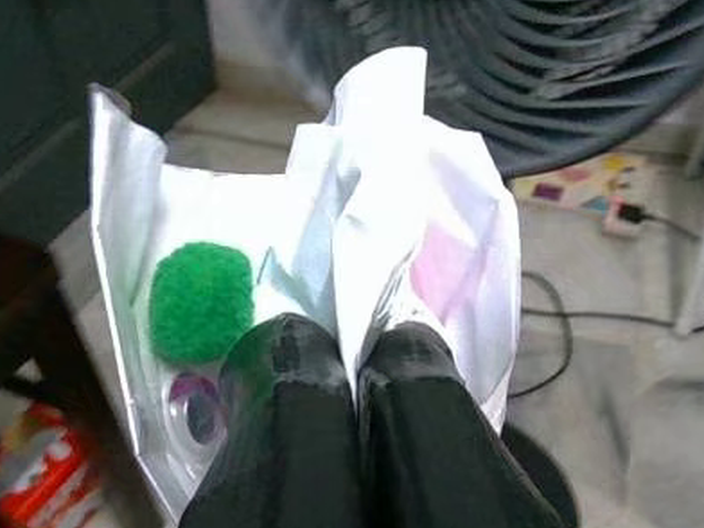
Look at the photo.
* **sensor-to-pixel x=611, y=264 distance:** 45.1 inches
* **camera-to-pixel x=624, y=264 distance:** 45.0 inches
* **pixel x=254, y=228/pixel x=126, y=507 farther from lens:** pixel x=126, y=507
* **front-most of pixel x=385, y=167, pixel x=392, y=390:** pixel x=392, y=390
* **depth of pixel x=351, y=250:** 3.8 inches
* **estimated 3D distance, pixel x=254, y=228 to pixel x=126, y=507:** 30.6 inches
